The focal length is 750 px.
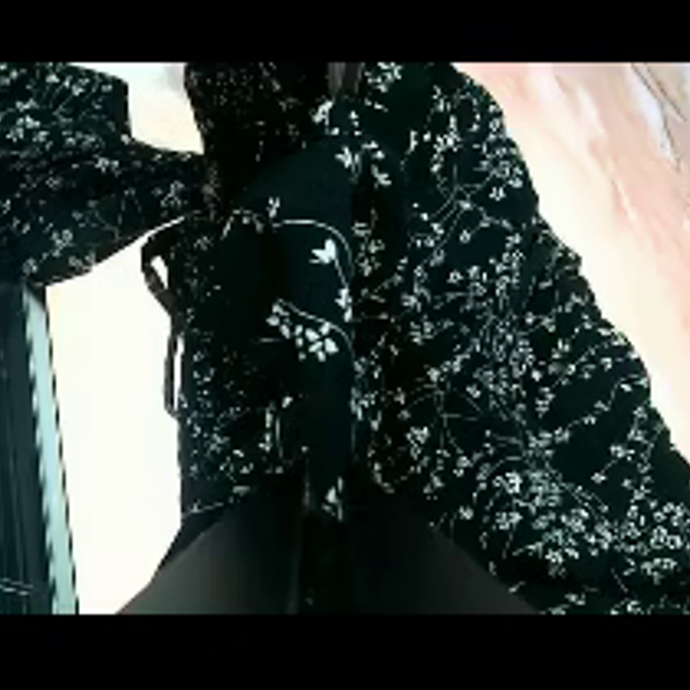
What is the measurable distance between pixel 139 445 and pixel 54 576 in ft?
0.300

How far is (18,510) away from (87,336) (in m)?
0.118

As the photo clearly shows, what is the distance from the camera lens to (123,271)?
50.3cm

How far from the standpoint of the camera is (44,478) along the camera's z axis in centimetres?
44.6

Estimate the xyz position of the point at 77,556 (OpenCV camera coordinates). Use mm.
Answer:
(-160, 126, 437)

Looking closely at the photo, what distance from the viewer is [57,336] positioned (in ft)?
1.575

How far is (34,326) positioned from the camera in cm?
47.4

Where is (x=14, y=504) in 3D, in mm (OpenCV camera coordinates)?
(-196, 95, 436)

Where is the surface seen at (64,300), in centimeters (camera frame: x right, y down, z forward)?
(-18.4, -2.9, 48.9)

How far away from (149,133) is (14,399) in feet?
0.688

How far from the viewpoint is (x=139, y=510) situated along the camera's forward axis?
0.453 m

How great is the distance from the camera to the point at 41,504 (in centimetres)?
44.0

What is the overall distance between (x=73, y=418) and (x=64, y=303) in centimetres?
7.8

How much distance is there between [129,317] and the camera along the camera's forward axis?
49.2 centimetres

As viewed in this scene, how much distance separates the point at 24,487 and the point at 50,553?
43 millimetres

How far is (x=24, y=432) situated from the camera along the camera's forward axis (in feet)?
1.480

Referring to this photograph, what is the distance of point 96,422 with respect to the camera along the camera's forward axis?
18.41 inches

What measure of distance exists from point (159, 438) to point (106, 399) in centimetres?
4.3
